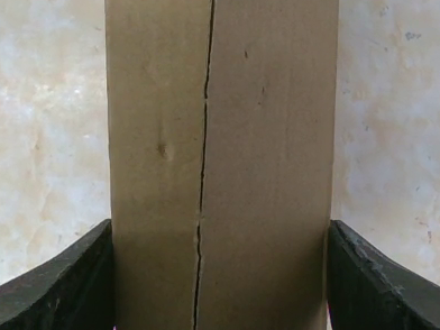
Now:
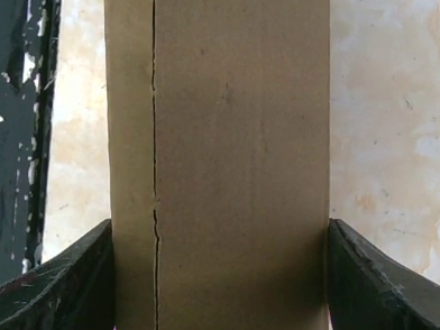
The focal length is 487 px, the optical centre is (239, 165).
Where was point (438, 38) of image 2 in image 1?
out of view
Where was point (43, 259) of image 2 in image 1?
out of view
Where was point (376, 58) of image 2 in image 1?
hidden
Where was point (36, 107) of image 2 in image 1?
out of view
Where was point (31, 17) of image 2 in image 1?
out of view
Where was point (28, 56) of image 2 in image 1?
out of view
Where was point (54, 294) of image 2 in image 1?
on the gripper
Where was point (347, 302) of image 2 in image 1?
on the gripper
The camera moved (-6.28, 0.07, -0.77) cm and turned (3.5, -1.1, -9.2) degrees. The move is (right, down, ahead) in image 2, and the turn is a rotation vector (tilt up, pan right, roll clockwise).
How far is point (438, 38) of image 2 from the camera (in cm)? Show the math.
In image 1: out of view, so can't triangulate
Depth: about 32.2 cm
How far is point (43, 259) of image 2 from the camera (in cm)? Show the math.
In image 1: out of view, so can't triangulate
Depth: about 31.0 cm
